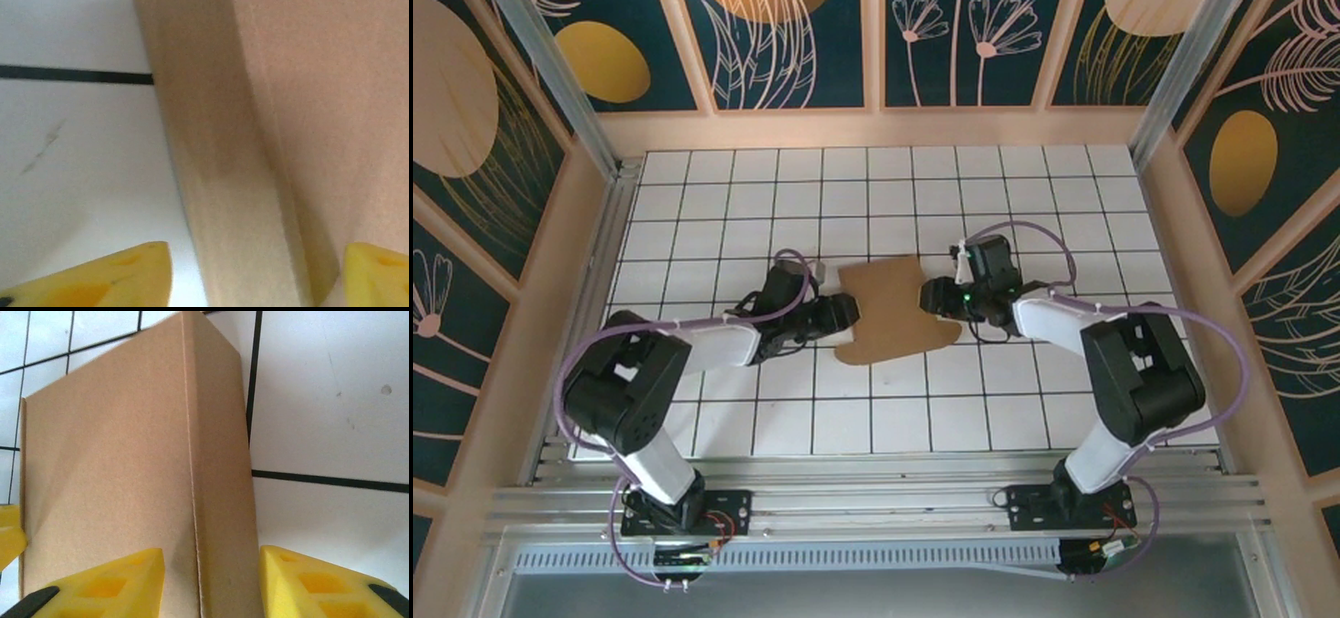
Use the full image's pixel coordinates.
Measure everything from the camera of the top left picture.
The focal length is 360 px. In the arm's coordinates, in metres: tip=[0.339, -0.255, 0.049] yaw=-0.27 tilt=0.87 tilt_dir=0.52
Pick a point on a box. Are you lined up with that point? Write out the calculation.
Box: pixel (372, 90)
Spot straight below the gripper: (255, 259)
Gap right in the picture ≈ 0.036 m
Gap up in the picture ≈ 0.047 m
Picture right, in the arm's axes = (cos(yaw), sin(yaw)) = (cos(-0.27), sin(-0.27)) = (0.964, -0.267)
Picture up, in the arm's axes = (-sin(yaw), cos(yaw)) = (0.267, 0.964)
Move = gap right · picture right + gap up · picture up = 0.036 · (0.964, -0.267) + 0.047 · (0.267, 0.964) = (0.047, 0.036) m
Goal = tip + move = (0.339, -0.255) + (0.047, 0.036) = (0.386, -0.219) m
Length of the move = √(0.047² + 0.036²) = 0.059 m
Lined up (within 0.02 m)? 0.059 ≥ 0.02, so no
